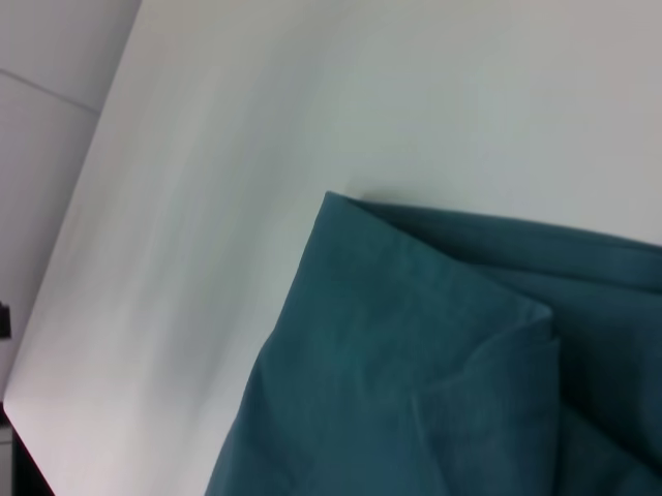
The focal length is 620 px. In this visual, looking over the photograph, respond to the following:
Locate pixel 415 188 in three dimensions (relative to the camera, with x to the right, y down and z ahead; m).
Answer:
(0.043, -0.034, 0.339)

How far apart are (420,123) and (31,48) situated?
2.159 ft

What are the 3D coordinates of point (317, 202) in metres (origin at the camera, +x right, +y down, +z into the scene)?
(-0.012, -0.031, 0.395)

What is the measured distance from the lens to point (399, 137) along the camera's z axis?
0.361 metres

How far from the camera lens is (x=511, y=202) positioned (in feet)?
0.944

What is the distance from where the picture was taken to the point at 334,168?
0.395m

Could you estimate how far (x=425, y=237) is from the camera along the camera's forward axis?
31.0 centimetres

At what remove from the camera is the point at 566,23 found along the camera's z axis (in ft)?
0.977

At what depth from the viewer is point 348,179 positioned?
1.258 feet

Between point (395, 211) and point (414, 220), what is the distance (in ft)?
0.050

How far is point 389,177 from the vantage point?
357 mm

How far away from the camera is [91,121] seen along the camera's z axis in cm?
87.5

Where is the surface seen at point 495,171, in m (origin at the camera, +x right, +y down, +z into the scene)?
(0.077, -0.039, 0.303)

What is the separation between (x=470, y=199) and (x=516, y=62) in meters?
0.073

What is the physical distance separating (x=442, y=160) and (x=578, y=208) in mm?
88

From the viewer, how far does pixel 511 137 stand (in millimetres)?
304
